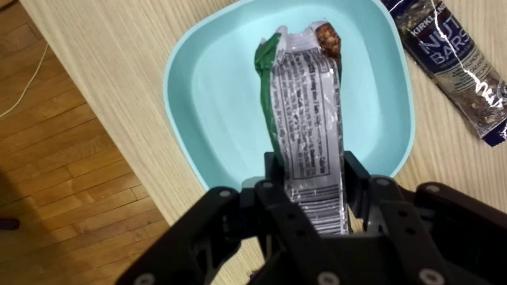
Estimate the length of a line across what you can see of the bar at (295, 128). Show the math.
True size ≈ 3.5 cm
Edge pixels: (268, 130), (342, 127)
Size in pixels = sqrt((342 - 268)^2 + (130 - 127)^2) = 74 px
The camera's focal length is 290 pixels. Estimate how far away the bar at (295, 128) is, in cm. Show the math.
Depth = focal length * true size / size in pixels = 290 * 3.5 / 74 = 13.7 cm
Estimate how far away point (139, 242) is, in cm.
123.4
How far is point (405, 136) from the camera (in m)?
0.239
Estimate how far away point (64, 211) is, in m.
1.185
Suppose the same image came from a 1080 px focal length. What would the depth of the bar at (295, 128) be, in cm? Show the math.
Depth = focal length * true size / size in pixels = 1080 * 3.5 / 74 = 51.1 cm
